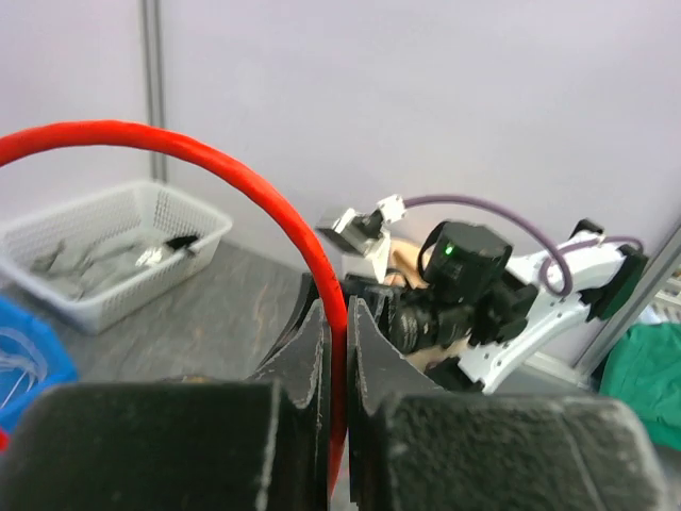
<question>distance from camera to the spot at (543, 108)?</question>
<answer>650mm from the camera.</answer>
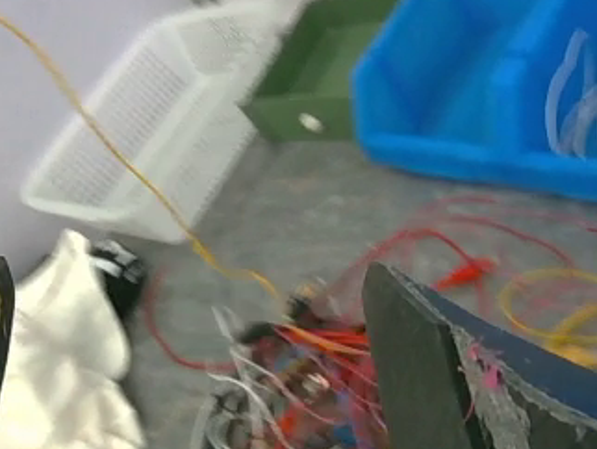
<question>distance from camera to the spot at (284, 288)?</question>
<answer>721mm from the camera.</answer>
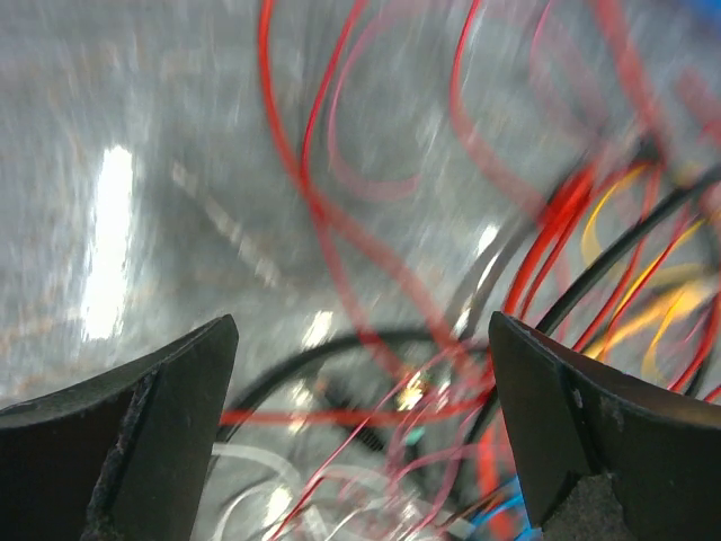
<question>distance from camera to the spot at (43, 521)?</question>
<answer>64mm from the camera.</answer>
